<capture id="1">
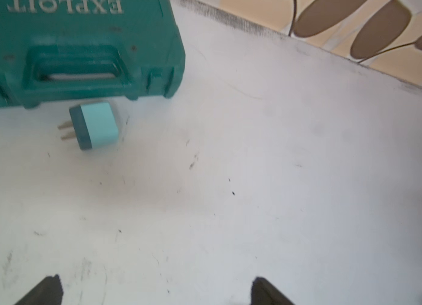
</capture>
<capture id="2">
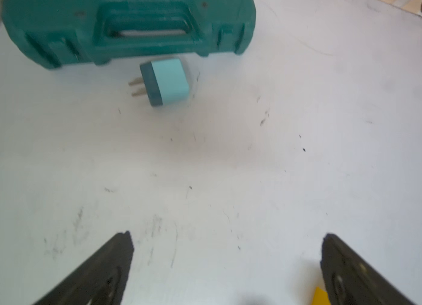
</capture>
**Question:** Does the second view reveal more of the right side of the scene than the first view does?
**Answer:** No.

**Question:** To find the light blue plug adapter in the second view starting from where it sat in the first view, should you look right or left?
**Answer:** Right.

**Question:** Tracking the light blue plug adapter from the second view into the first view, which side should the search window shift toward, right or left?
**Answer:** Left.

